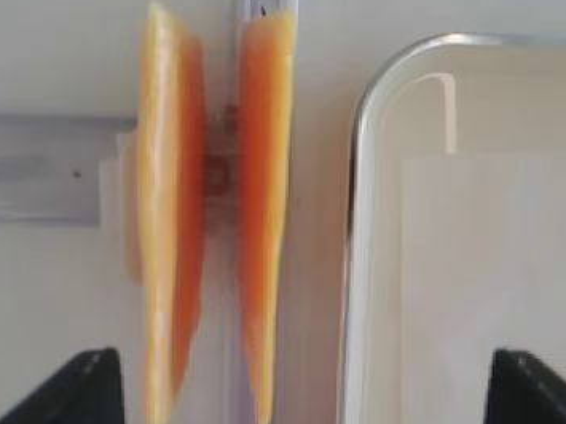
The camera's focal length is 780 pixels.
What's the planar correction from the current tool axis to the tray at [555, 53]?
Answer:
Right 0.075m / up 0.027m.
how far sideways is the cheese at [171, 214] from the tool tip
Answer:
Left 0.026m.
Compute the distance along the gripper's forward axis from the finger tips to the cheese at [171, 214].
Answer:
About 0.039m.
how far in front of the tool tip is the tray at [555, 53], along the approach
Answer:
About 0.127m.
